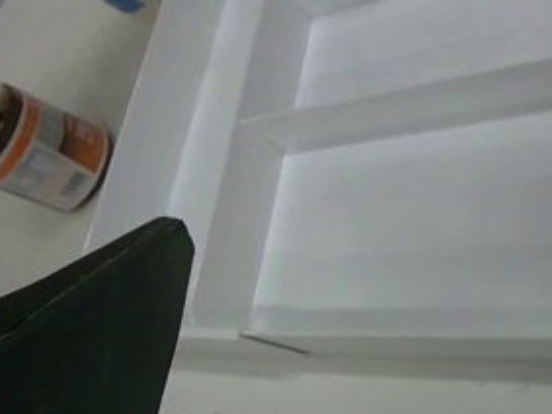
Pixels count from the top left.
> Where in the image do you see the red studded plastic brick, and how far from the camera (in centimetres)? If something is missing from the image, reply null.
null
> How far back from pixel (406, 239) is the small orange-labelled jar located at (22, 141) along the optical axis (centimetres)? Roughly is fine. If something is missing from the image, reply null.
Approximately 16 centimeters.
